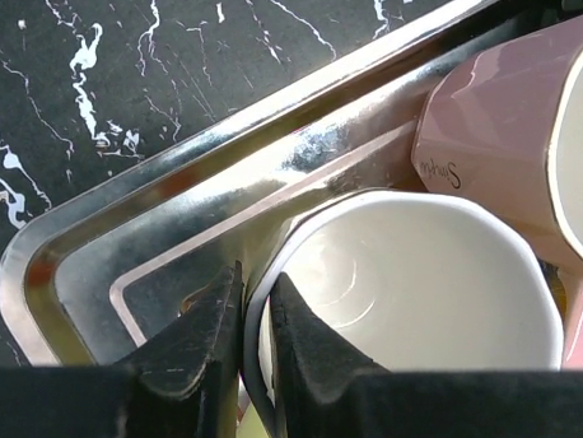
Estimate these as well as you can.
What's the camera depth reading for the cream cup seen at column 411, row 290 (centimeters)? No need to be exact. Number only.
17
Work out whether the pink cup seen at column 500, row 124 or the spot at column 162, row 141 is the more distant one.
spot at column 162, row 141
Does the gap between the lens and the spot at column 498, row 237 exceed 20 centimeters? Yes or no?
No
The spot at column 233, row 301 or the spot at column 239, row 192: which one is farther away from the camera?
spot at column 239, row 192
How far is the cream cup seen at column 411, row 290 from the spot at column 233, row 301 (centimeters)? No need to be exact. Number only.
8
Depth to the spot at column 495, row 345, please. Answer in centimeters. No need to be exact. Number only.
15
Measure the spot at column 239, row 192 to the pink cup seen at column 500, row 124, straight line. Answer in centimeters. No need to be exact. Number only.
12
